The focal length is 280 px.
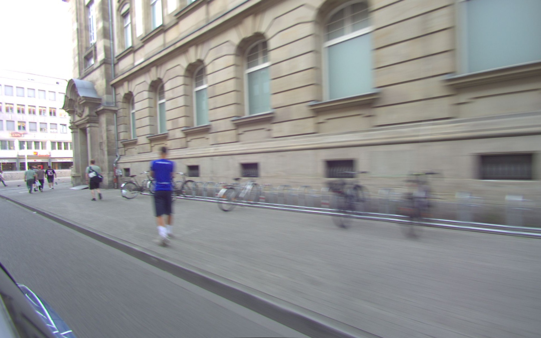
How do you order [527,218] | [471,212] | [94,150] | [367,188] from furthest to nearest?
[94,150], [367,188], [471,212], [527,218]

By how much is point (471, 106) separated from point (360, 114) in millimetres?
2344

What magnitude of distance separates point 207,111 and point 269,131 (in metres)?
4.24

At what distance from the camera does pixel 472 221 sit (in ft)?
17.5

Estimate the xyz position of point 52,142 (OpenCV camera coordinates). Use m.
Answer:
(-44.05, -5.04, 57.92)

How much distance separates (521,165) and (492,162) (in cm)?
42

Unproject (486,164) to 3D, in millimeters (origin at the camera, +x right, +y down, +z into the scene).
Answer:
(4404, -63, 5623)

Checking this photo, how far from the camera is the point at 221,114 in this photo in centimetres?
1083

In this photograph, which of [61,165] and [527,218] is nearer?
[527,218]

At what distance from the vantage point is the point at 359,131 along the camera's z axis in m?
7.18

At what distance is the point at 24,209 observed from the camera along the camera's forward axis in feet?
38.1

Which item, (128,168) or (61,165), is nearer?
(128,168)

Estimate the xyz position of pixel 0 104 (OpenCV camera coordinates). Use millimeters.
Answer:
(-49366, -11390, 52168)

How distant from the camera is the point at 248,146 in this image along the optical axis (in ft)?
31.9

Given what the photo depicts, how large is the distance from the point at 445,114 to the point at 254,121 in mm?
5540

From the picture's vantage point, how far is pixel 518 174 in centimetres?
531

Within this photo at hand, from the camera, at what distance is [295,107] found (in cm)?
852

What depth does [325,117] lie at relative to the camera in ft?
25.9

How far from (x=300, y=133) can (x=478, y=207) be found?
15.3ft

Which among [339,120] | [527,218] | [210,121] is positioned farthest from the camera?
[210,121]

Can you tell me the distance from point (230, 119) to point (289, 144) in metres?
2.97

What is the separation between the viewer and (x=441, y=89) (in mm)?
6005

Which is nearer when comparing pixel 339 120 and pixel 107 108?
pixel 339 120
